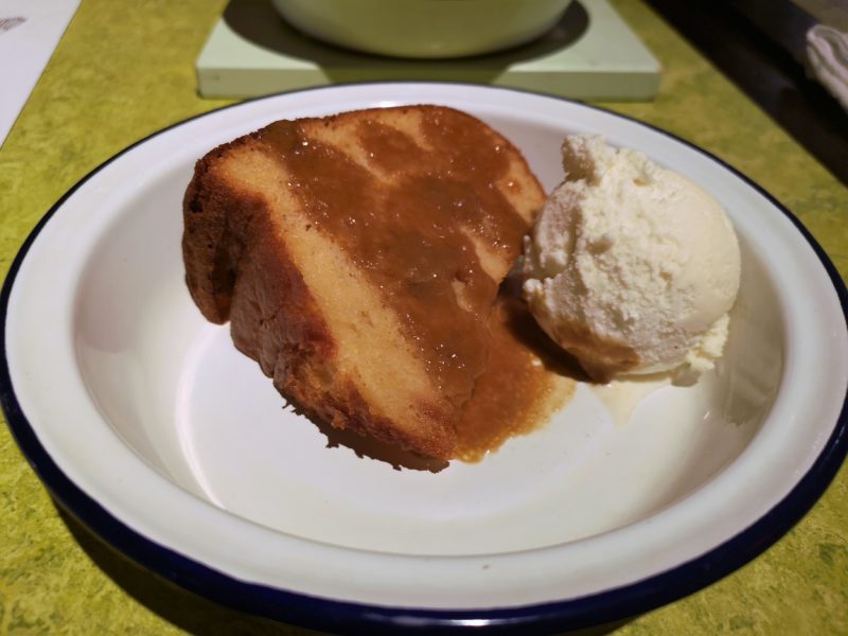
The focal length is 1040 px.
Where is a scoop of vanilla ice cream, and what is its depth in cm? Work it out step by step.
Position in the image: (631, 265)
Edges: (567, 138), (690, 375)
Span in the image = √((690 − 567)² + (375 − 138)²) = 267 px
Actual span ≈ 6.1 cm
Depth = focal length × actual span / span in the image = 1040 × 6.1 / 267 = 23.8 cm
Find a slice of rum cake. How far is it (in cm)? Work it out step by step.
Position in the image: (364, 262)
Edges: (224, 144), (484, 364)
Span in the image = √((484 − 224)² + (364 − 144)²) = 341 px
Actual span ≈ 7.6 cm
Depth = focal length × actual span / span in the image = 1040 × 7.6 / 341 = 23.2 cm
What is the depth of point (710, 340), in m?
0.243
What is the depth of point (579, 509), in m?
0.220
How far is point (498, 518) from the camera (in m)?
0.219
